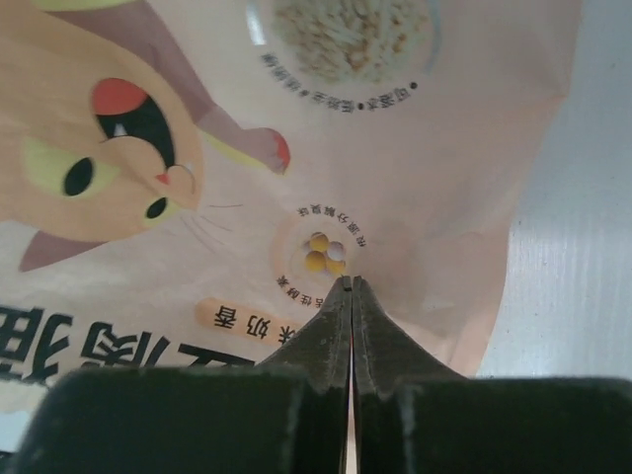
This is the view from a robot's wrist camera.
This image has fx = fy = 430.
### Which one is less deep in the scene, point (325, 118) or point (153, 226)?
Point (325, 118).

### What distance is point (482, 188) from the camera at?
131 mm.

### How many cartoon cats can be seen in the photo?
There is one cartoon cat.

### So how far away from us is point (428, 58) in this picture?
114 mm.

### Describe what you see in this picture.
A pale pink printed bag with an orange cartoon cat and Chinese characters lies on a light grey or white surface. The bag also has round pictures on it, and the cat looks tilted in this view. Dark gripper fingers reach in from the bottom of the photo.

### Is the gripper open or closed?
It looks closed.

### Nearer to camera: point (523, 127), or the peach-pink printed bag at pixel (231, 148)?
Point (523, 127).

